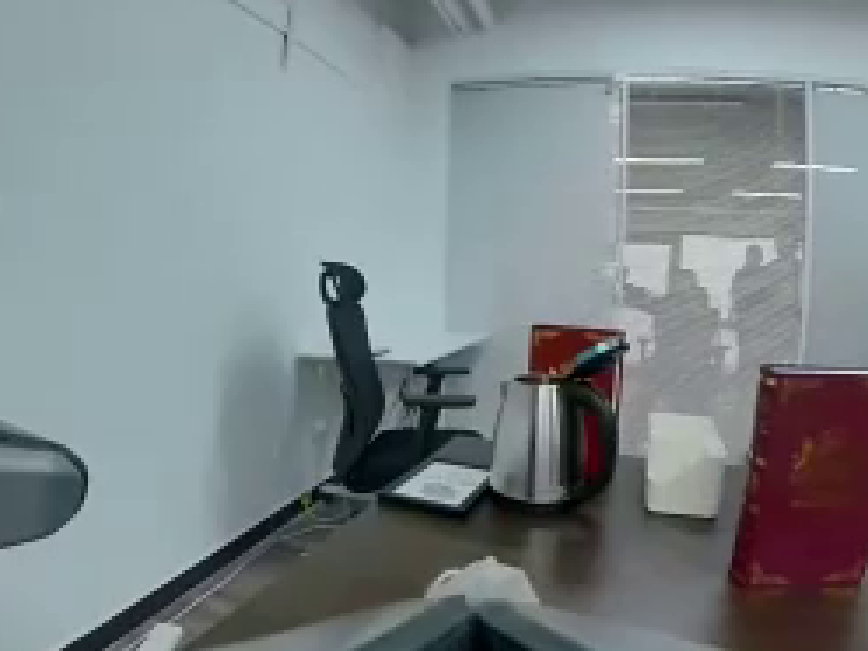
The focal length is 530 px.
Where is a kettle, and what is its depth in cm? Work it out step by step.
Location: (544, 418)
Opposite edges: (547, 509), (564, 377)
Apparent span = √((564 − 547)² + (509 − 377)²) = 133 px
Real span ≈ 20.4 cm
Depth = focal length × real span / apparent span = 530 × 20.4 / 133 = 81.3 cm
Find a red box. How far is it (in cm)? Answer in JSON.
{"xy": [824, 432], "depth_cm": 54.2}
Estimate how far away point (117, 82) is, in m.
1.283
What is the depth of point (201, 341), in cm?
173.1
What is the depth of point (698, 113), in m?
2.848
